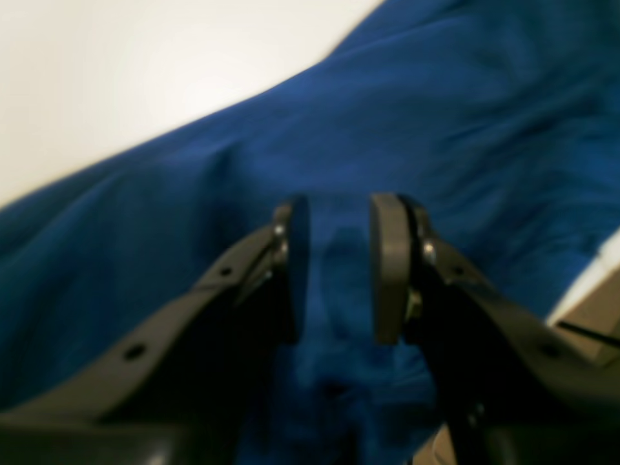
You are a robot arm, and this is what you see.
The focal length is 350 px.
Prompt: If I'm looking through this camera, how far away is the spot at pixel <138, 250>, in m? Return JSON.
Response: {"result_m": 0.156}

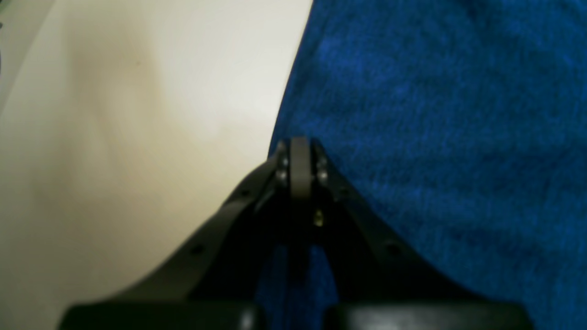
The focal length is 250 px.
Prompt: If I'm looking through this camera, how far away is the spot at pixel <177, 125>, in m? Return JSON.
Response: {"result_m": 0.149}

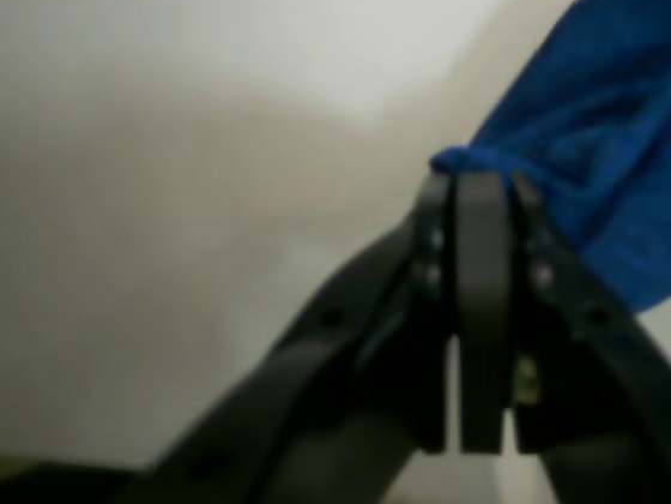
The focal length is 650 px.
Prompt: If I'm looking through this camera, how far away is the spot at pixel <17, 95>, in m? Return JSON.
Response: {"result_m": 0.213}

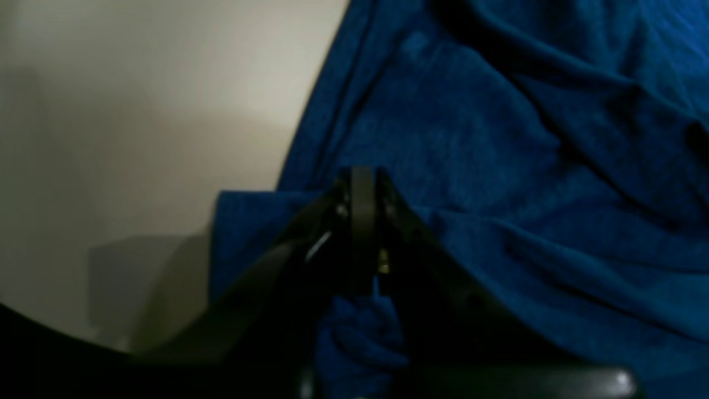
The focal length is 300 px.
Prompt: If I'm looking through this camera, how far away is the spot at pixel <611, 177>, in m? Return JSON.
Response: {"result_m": 0.137}

